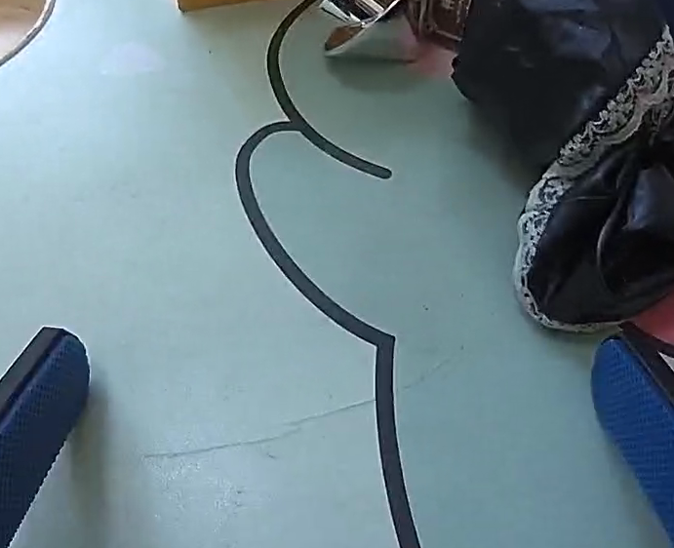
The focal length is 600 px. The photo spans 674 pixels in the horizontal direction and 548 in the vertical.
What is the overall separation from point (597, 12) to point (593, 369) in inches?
2.89

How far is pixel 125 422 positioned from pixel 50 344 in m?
0.02

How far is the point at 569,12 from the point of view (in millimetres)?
108

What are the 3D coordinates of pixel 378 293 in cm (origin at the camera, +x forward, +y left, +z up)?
(12.9, -0.9, -0.4)

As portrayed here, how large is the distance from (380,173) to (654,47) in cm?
7.2

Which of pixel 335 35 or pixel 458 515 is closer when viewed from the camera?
pixel 458 515

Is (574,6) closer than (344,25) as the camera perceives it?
Yes

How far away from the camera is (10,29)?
0.19 m

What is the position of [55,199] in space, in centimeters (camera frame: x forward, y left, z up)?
(14.2, 7.2, 1.7)

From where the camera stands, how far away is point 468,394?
0.383 ft

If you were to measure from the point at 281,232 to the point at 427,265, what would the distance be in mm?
34

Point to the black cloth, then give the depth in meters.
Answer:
(614, 176), 0.109 meters

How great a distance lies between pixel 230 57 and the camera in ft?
0.56

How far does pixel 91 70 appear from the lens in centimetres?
16.8

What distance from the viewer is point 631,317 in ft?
0.38

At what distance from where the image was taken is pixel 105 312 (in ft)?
0.41

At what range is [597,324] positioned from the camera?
0.12 m
